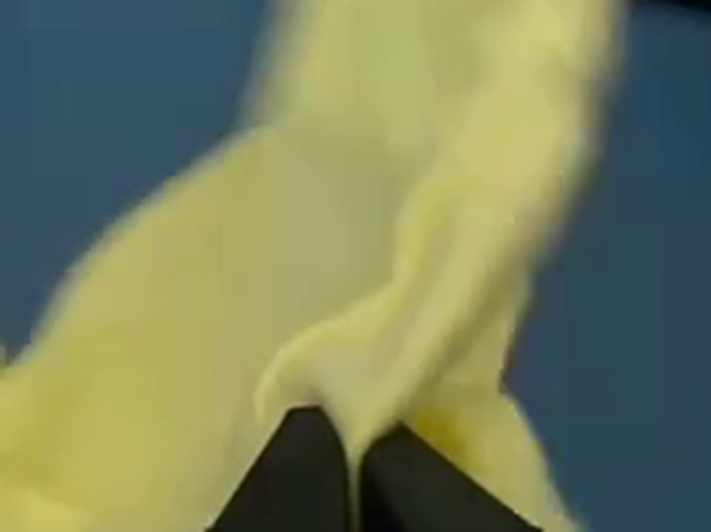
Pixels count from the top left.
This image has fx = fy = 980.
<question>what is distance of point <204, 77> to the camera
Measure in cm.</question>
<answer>It's 71.8 cm away.</answer>
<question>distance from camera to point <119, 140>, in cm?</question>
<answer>About 67.3 cm from the camera.</answer>
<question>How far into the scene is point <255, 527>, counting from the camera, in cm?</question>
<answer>It's about 7.5 cm away.</answer>
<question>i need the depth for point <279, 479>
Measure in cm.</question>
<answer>Somewhere near 8.6 cm.</answer>
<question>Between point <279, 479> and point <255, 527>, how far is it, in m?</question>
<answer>Best guess: 0.011 m.</answer>
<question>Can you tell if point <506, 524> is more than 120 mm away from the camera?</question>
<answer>No</answer>
